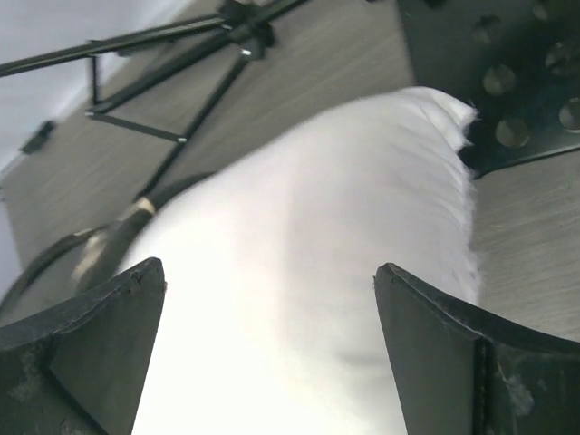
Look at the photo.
Which one is closer to the lens, pixel [417, 81] or pixel [299, 29], in this image?
pixel [417, 81]
Range to pixel [100, 44] in centimeters?
40.0
pixel [94, 79] or pixel [408, 69] nearer to camera
pixel [408, 69]
pixel [411, 278] vs pixel [518, 73], which is further away
pixel [518, 73]
Work out how far pixel [94, 79] is from pixel [100, 44]. (Unit: centimeters)
9.2
